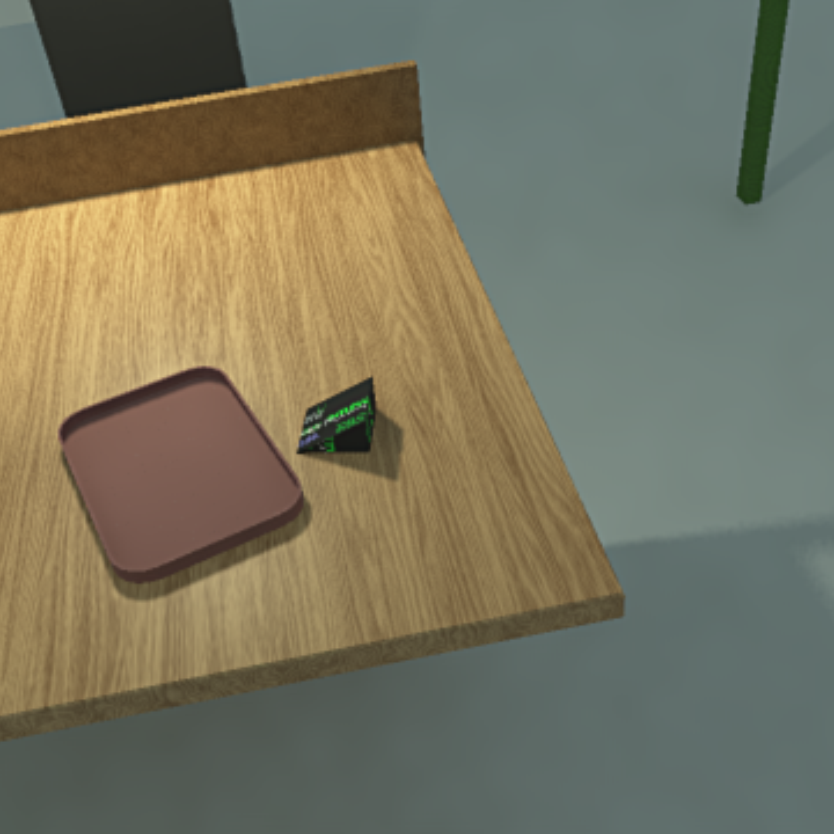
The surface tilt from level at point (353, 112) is 90 deg.
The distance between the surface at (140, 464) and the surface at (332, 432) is 186 millimetres.
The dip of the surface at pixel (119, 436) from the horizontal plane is 0 deg.
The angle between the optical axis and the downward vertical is 50 deg.
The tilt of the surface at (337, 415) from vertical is 61 deg.
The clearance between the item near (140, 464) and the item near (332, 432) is 16 millimetres.
